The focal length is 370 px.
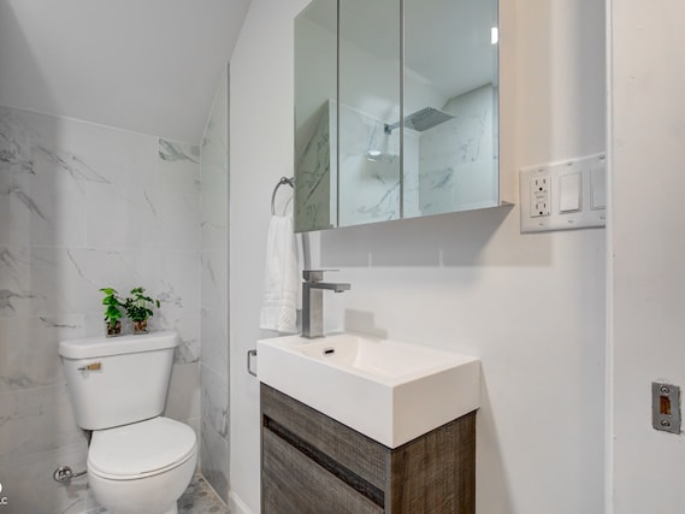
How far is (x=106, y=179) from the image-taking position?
75.9 inches

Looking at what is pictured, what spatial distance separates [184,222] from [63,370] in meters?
0.95

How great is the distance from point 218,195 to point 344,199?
1076mm

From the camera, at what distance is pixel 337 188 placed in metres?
1.23

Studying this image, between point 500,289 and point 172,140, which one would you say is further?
point 172,140

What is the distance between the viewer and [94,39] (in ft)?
5.35

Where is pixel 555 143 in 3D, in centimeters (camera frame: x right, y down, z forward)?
(43, -23, 76)

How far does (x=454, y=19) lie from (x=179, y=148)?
5.80 ft

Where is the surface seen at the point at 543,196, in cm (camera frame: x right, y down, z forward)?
(41, -12, 76)

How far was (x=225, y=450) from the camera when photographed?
189 cm

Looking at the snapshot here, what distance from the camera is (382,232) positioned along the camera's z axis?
1.11 m

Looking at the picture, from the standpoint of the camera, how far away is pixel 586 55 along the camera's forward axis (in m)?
0.72

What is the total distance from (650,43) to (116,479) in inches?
73.0

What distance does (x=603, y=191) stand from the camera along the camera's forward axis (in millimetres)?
683

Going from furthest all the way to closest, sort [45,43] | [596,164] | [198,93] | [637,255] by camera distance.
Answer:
[198,93], [45,43], [596,164], [637,255]

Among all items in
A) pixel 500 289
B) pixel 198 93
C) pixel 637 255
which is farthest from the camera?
pixel 198 93

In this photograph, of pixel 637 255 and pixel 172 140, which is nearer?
pixel 637 255

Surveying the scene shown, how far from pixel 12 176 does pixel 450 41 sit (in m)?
1.94

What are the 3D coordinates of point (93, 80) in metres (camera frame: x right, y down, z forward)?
(-1.18, -0.84, 1.74)

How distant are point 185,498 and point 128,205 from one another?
1583 millimetres

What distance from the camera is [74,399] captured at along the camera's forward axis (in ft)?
5.63

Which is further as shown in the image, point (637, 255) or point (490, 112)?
point (490, 112)

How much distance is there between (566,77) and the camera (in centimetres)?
74
